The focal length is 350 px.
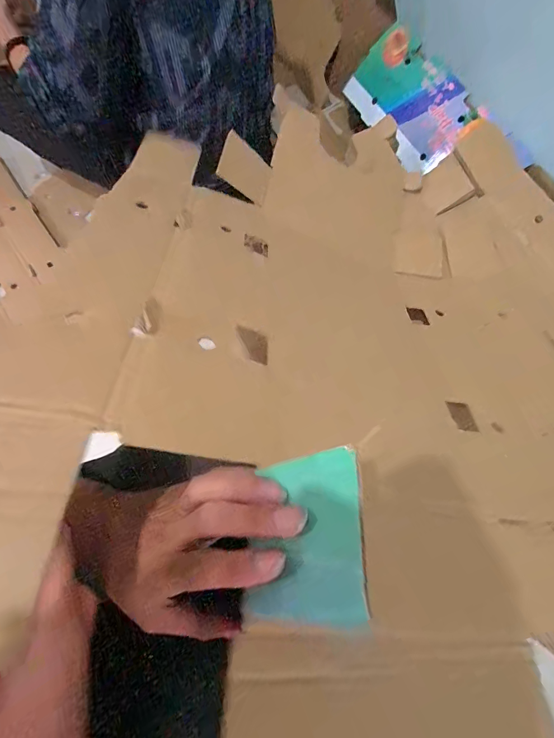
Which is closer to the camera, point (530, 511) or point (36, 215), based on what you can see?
point (530, 511)

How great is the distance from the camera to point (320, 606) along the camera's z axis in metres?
0.157

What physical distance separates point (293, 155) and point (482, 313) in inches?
15.01

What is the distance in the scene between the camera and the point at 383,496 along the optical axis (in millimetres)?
259

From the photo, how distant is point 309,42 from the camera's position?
3.123ft

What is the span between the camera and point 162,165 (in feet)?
2.787

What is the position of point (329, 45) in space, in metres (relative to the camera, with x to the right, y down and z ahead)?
(0.145, -0.896, 0.961)

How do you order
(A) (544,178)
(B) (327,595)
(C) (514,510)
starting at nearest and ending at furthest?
1. (B) (327,595)
2. (C) (514,510)
3. (A) (544,178)

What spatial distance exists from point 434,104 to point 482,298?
21.34 inches

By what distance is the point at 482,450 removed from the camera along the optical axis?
1.185 ft

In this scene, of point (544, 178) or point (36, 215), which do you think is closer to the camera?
point (544, 178)

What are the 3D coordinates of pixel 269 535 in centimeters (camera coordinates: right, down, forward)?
(-0.4, 8.6, 17.8)

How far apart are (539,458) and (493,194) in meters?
0.492

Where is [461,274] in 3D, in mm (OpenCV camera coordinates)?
(312, -159, 587)

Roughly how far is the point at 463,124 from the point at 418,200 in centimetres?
30.3

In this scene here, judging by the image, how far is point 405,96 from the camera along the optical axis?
2.686 feet

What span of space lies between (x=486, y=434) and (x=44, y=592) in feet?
1.311

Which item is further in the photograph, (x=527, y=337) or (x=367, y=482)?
(x=527, y=337)

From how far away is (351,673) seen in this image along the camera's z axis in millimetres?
195

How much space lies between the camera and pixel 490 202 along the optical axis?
61.9 centimetres

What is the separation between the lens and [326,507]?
0.175 m

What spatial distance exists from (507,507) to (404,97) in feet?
3.020

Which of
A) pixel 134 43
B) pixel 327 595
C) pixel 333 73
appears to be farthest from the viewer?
pixel 333 73
